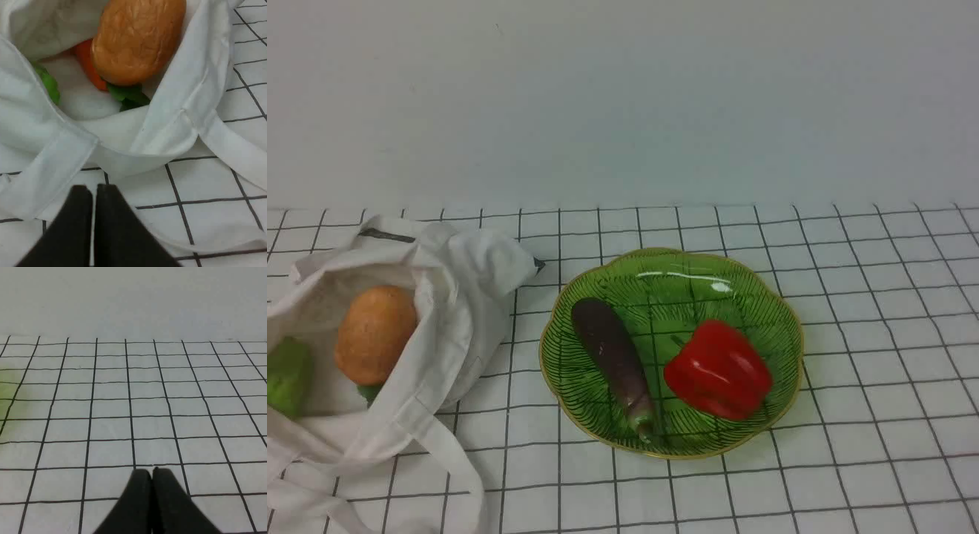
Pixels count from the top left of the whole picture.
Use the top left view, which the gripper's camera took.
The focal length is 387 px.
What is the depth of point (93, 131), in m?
0.297
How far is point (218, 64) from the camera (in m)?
0.312
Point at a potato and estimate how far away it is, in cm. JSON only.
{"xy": [139, 22], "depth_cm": 28.1}
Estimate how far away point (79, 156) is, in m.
0.222
